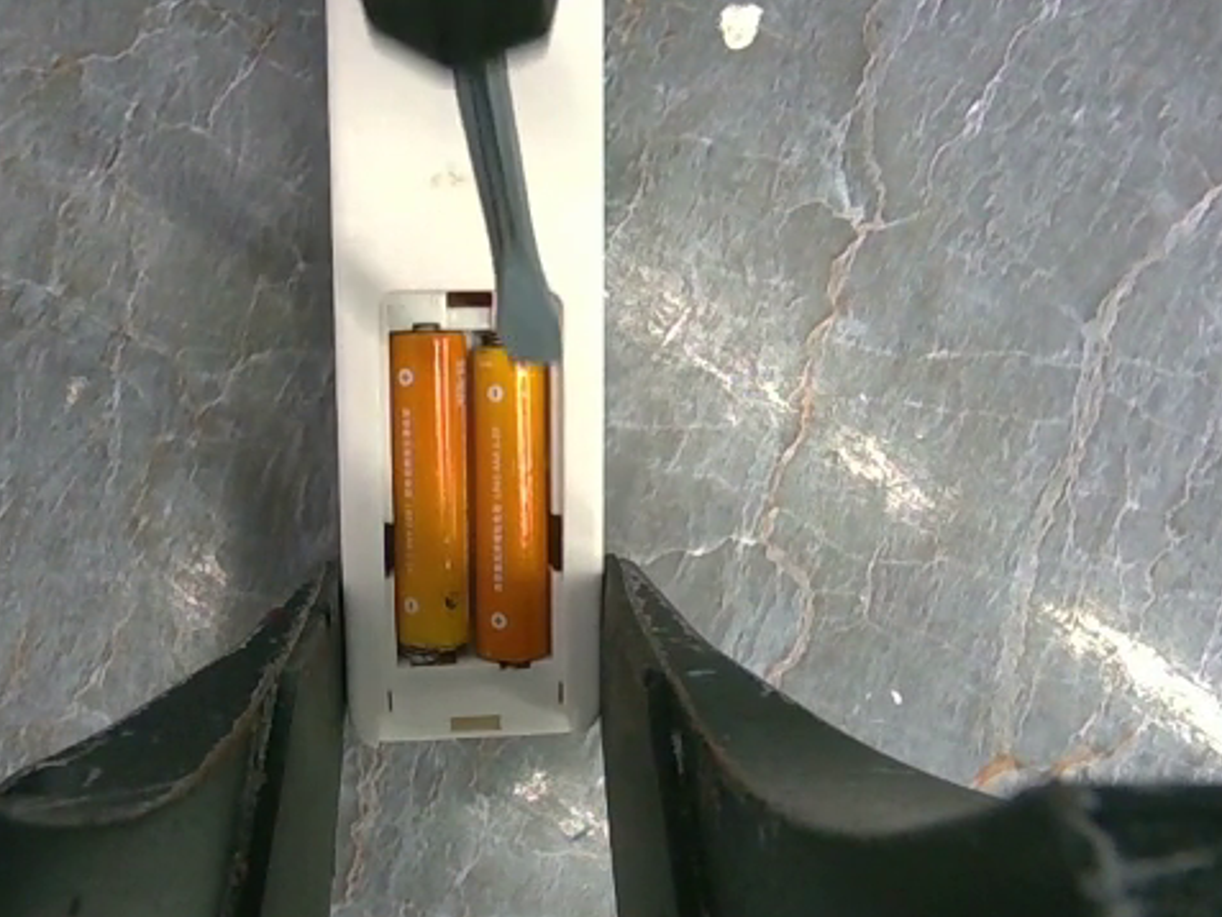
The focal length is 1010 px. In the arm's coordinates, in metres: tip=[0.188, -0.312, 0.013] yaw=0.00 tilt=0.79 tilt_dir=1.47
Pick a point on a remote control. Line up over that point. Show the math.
Remote control: at (388, 180)
Going straight down, the gripper lands at: (476, 592)
Gap right in the image ~ -0.012 m
Gap up in the image ~ 0.056 m
Image right, in the arm's axes = (cos(yaw), sin(yaw)) = (cos(0.00), sin(0.00)) = (1.000, 0.000)
Image up, in the arm's axes = (-sin(yaw), cos(yaw)) = (0.000, 1.000)
Move = gap right * image right + gap up * image up = -0.012 * (1.000, 0.000) + 0.056 * (0.000, 1.000) = (-0.012, 0.056) m
Goal = tip + move = (0.188, -0.312) + (-0.012, 0.056) = (0.176, -0.256) m
Distance to move = sqrt((-0.012)**2 + 0.056**2) = 0.057 m
Lined up to begin with (within 0.02 m)? 0.057 >= 0.02, so no
